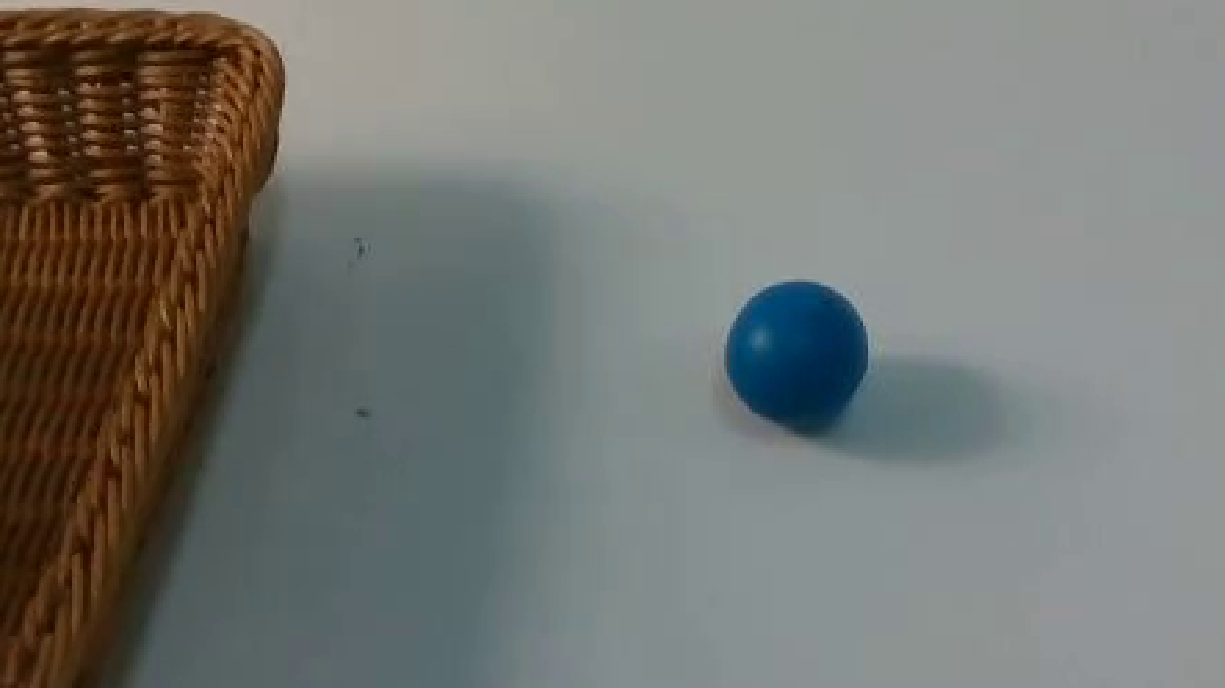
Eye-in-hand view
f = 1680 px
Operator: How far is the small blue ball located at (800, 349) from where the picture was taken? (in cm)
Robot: 49.5 cm
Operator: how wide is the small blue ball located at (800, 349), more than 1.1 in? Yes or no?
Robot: yes
